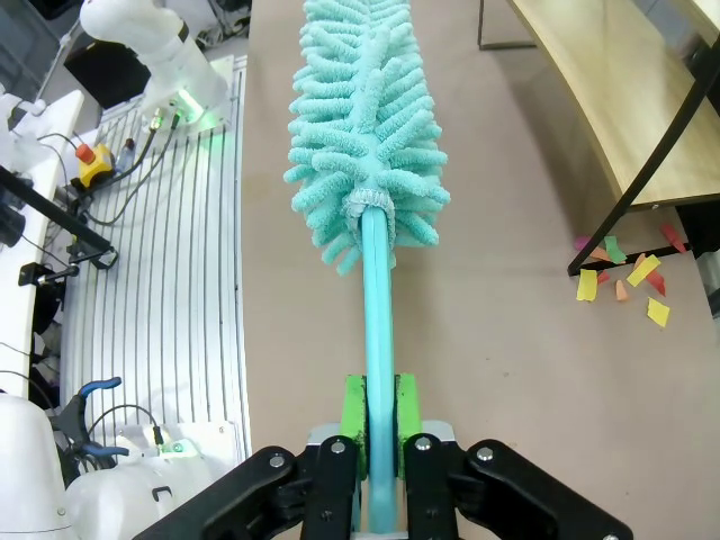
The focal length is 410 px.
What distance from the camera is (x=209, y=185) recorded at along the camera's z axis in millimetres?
737

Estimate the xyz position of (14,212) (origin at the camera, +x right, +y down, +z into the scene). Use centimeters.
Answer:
(-76.7, -16.0, 71.2)

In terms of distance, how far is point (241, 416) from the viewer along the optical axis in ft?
1.95

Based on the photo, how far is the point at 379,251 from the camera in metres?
0.15

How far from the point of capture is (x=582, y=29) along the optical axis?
31.9 cm

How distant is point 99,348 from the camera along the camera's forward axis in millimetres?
696

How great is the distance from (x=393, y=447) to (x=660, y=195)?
29.5 centimetres

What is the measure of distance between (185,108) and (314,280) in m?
0.56

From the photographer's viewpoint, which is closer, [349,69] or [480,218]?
[349,69]

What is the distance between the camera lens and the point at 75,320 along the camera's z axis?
0.74 m

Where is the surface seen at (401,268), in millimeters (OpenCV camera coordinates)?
(63, -15, 474)

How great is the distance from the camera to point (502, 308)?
42.5 cm

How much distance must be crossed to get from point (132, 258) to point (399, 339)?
574 millimetres

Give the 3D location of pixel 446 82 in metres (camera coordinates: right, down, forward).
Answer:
(0.144, -0.290, 0.540)

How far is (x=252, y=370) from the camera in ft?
1.59

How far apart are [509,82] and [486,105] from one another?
0.06 m

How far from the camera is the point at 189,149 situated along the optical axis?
0.78m

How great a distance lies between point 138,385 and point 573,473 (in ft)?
2.24

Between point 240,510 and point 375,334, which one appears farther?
point 375,334

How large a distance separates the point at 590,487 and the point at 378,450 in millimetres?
357

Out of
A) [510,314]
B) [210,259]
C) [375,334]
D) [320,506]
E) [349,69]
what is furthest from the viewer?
[210,259]

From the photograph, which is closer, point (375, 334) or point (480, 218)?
point (375, 334)

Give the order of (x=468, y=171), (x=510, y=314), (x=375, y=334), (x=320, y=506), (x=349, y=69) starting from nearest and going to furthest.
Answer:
1. (x=320, y=506)
2. (x=375, y=334)
3. (x=349, y=69)
4. (x=510, y=314)
5. (x=468, y=171)
